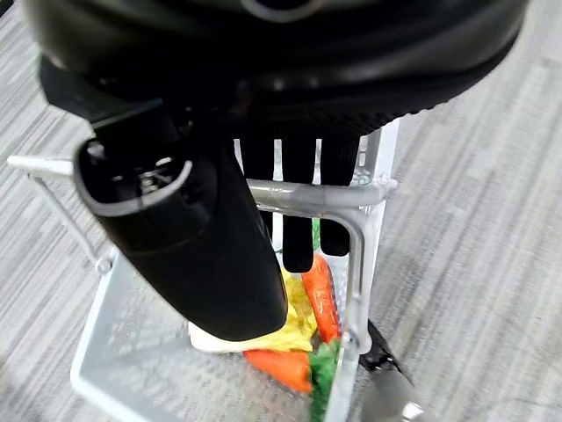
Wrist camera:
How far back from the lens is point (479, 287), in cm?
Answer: 54.9
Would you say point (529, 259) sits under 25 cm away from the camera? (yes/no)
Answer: No.
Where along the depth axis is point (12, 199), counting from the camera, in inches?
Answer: 38.4
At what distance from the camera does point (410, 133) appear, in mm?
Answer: 699
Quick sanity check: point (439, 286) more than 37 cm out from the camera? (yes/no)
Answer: Yes.
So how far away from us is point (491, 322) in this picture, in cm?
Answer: 52.5
